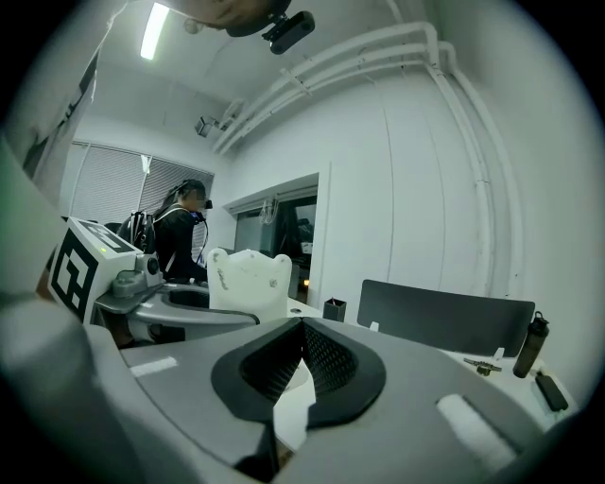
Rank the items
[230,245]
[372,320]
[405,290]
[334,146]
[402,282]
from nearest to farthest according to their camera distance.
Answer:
[405,290] < [372,320] < [402,282] < [334,146] < [230,245]

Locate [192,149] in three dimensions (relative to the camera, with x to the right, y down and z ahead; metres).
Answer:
(-1.907, -1.577, 1.846)

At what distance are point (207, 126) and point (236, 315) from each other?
295.3 cm

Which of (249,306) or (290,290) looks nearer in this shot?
(249,306)

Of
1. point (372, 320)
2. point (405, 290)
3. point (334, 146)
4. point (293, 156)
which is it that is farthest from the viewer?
point (293, 156)

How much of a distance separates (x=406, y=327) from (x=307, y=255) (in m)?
1.191

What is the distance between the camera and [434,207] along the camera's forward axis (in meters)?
0.625

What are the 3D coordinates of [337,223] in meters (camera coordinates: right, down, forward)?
(0.242, -0.127, 1.001)

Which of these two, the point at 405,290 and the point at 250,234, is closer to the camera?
the point at 405,290

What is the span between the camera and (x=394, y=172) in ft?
2.531

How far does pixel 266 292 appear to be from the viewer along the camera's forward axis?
0.463 feet

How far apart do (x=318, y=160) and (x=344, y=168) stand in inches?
11.45

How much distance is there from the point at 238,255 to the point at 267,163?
5.915 ft

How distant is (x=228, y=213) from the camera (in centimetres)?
248.3

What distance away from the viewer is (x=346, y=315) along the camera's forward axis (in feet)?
2.938

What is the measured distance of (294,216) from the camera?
178.2cm

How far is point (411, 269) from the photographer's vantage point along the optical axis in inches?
26.97

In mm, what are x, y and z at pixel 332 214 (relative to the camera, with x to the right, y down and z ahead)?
(214, -200, 1030)

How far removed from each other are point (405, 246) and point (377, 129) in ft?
2.873

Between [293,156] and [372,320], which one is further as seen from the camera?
[293,156]

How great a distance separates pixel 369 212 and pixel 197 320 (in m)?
0.962

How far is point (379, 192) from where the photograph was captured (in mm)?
830

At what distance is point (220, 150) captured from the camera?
211.6cm
